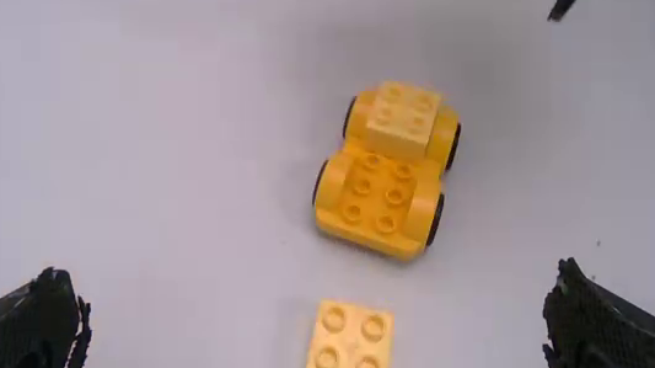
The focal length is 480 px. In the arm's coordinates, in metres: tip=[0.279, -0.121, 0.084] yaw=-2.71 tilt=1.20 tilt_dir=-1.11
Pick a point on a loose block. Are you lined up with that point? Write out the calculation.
Loose block: pixel (347, 361)
Spot straight below the gripper: below the picture
Error right in the picture ≈ 0.006 m
Error up in the picture ≈ 0.018 m
Picture right, in the arm's axes = (cos(yaw), sin(yaw)) = (cos(-2.71), sin(-2.71)) = (-0.908, -0.418)
Picture up, in the arm's axes = (-sin(yaw), cos(yaw)) = (0.418, -0.908)
Move = error right × picture right + error up × picture up = 0.006 × (-0.908, -0.418) + 0.018 × (0.418, -0.908) = (0.002, -0.019) m
New position = tip + move = (0.279, -0.121) + (0.002, -0.019) = (0.281, -0.140) m
Distance to move = √(0.002² + (-0.019)²) = 0.019 m
Lined up (within 0.02 m)? 0.019 < 0.02, so yes
